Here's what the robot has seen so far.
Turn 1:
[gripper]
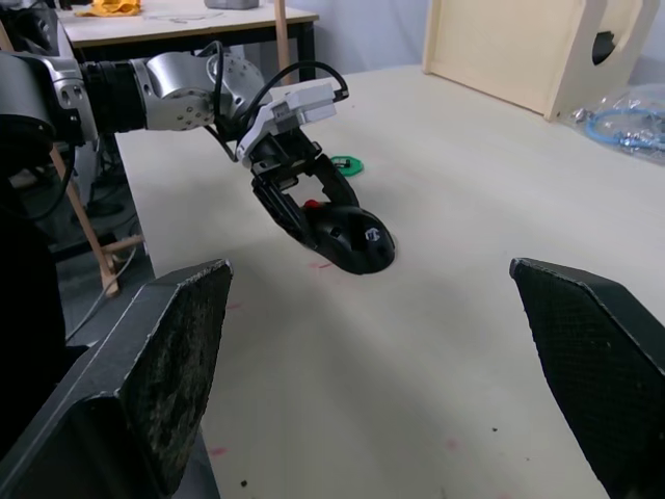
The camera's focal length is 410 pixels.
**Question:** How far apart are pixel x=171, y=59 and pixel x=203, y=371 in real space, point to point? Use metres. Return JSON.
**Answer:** {"answer_m": 0.324}

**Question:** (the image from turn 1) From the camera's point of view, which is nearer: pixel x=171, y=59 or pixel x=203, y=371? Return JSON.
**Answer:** {"answer": "pixel x=203, y=371"}

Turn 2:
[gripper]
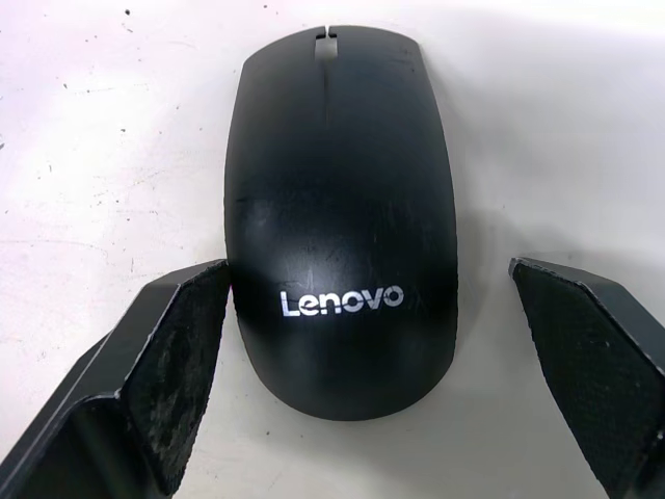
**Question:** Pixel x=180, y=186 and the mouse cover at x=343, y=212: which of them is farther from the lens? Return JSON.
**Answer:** {"answer": "pixel x=180, y=186"}

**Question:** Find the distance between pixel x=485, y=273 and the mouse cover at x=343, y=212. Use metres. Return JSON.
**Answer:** {"answer_m": 0.046}

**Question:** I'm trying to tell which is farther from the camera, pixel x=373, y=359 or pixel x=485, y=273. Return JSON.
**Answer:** {"answer": "pixel x=485, y=273"}

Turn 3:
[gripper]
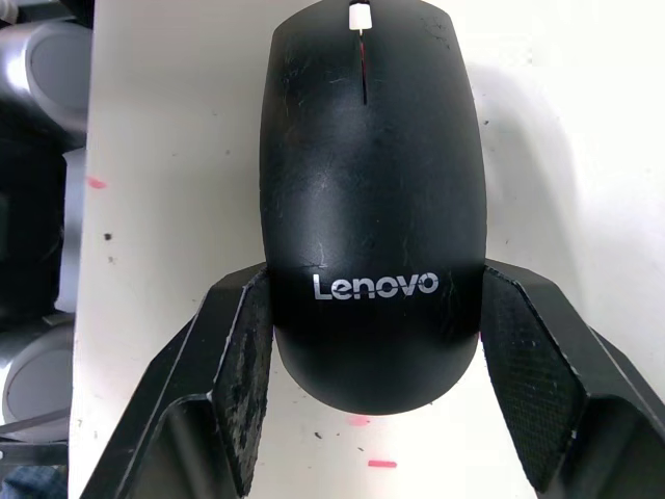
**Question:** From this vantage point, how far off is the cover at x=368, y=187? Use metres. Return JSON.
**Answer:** {"answer_m": 0.083}

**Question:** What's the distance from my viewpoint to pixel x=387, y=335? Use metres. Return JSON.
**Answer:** {"answer_m": 0.083}

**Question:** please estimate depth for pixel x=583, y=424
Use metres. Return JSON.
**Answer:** {"answer_m": 0.057}

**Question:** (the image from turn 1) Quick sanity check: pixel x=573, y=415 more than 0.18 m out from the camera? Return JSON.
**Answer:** {"answer": false}

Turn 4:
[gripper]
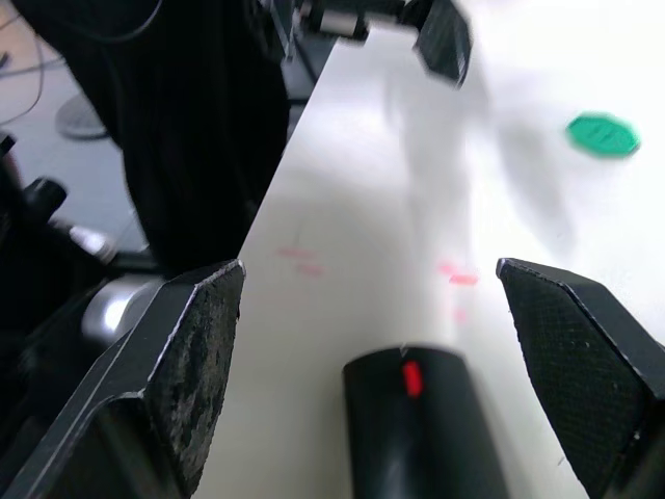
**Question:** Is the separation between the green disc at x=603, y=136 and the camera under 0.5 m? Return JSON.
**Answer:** {"answer": true}

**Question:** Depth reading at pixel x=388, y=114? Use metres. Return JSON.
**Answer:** {"answer_m": 0.313}

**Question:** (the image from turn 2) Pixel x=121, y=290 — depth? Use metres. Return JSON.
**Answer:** {"answer_m": 0.117}

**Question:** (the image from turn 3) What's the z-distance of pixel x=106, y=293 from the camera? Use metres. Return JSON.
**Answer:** {"answer_m": 0.138}

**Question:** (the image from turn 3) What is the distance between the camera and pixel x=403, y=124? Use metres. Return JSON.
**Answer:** {"answer_m": 0.087}

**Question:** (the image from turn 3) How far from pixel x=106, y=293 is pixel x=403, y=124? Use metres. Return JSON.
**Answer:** {"answer_m": 0.114}

